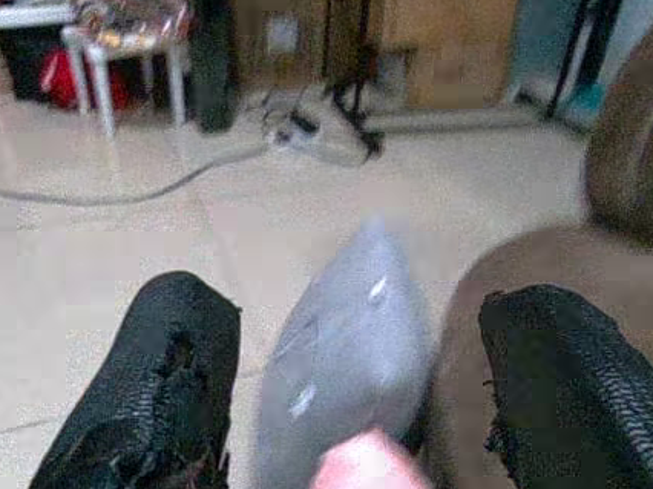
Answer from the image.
**Question:** Depth reading at point x=445, y=341 (mm)?
**Answer:** Looks like 542 mm.

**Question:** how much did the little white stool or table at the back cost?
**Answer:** Can't tell its price from a photo.

**Question:** distance from camera to the spot at pixel x=336, y=347 (mm)?
**Answer:** I'd estimate 511 mm.

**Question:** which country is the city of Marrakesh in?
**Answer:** Marrakesh is in Morocco.

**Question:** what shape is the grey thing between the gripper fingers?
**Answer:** It narrows to a point at the top, a bit like a teardrop or a leaf.

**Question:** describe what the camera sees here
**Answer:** Two black textured gripper fingers are over a pale tiled floor with a blurry grey pointed object between them, something brown and rounded on the right, and a cable, a small white stool or table and wooden furniture in the background.

